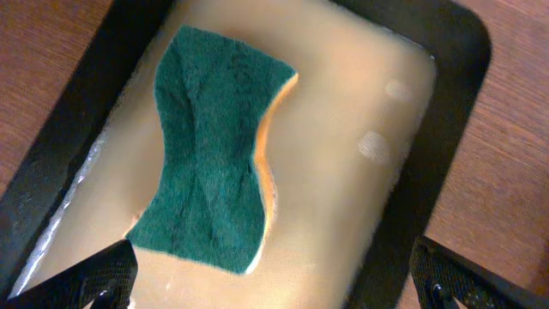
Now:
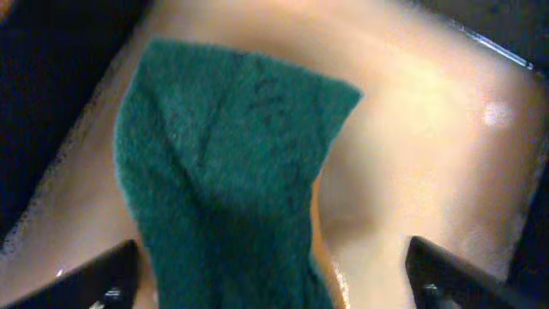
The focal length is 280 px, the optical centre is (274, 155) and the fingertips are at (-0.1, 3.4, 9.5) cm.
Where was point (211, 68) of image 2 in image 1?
[211, 45]
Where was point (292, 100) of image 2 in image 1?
[252, 68]
